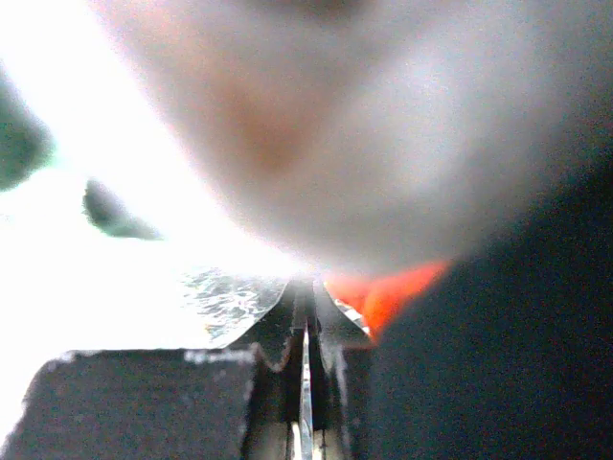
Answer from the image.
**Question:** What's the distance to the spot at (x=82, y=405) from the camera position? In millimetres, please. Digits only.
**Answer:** 31

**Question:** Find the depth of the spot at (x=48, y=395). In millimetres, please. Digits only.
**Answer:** 31

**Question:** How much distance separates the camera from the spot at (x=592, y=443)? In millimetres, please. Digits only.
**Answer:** 29

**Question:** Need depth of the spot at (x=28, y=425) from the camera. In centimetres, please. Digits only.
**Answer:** 3.0

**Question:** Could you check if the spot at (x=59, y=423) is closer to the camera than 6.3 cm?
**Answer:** Yep

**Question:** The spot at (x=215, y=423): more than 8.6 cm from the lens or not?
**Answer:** Nope

